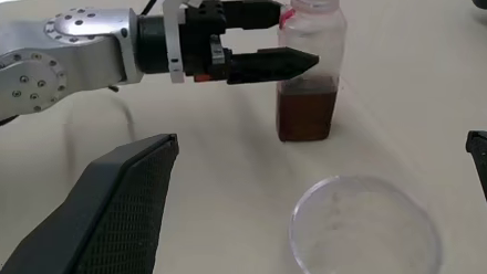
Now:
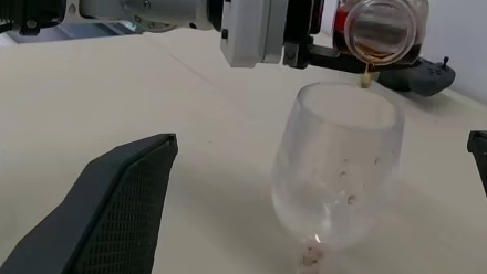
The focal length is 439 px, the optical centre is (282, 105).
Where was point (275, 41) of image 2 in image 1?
moved
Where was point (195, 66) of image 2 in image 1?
hidden
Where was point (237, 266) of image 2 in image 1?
out of view
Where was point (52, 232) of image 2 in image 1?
on the gripper
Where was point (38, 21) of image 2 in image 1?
moved
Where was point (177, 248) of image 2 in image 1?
[220, 259]
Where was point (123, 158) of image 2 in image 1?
on the gripper
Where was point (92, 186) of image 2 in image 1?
on the gripper
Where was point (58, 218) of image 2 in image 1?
on the gripper
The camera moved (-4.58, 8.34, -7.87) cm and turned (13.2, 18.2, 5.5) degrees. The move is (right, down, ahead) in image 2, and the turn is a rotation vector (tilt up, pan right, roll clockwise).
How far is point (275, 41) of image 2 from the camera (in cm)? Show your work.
Same point in image 1: it moved, so can't triangulate
Depth by eye: about 25.2 cm
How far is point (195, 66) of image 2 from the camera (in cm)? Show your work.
Same point in image 1: hidden, so can't triangulate
Depth by eye: about 69.3 cm
